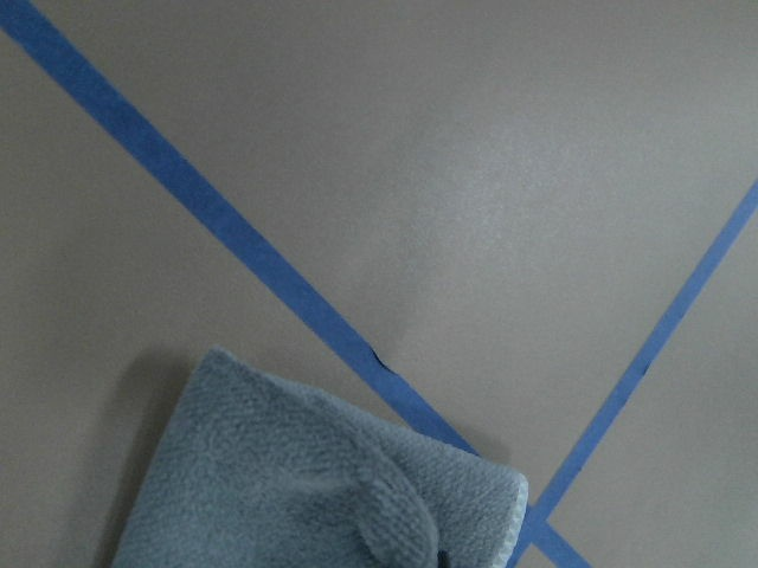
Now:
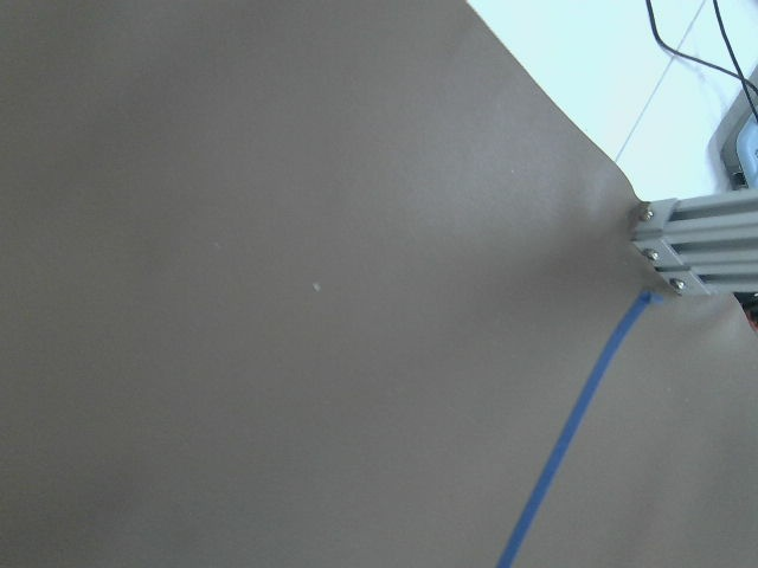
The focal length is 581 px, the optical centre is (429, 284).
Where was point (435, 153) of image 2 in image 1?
out of view
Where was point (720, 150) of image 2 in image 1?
out of view
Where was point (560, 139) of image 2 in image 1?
out of view
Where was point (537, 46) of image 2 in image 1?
out of view
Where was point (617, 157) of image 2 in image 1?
out of view
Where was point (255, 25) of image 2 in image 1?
out of view
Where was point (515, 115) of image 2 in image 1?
out of view
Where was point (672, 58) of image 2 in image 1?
out of view
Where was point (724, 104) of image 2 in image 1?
out of view
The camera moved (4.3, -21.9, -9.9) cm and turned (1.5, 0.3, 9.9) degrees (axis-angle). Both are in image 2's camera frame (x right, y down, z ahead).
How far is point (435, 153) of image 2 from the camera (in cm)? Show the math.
Match in image 1: out of view, so can't triangulate
Depth by eye ≈ 34.5 cm
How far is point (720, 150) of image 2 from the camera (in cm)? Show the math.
Match in image 1: out of view, so can't triangulate
Depth by eye ≈ 50.5 cm
